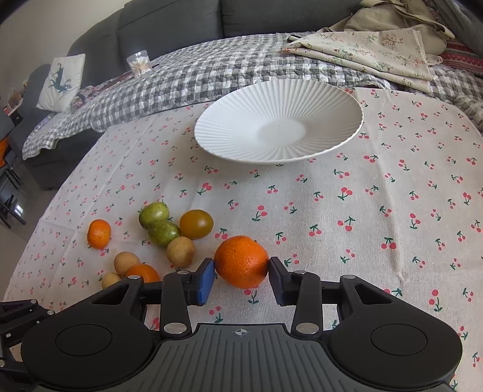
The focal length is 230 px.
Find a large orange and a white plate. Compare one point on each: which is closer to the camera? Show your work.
Large orange: at (241, 261), depth ≈ 12.7 cm
White plate: at (347, 121), depth ≈ 23.3 cm
Depths: 12.7 < 23.3
Answer: large orange
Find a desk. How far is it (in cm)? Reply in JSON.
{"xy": [392, 211], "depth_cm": 18.0}
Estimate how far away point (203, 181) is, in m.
0.27
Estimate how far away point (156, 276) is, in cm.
18.4
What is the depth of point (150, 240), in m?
0.23
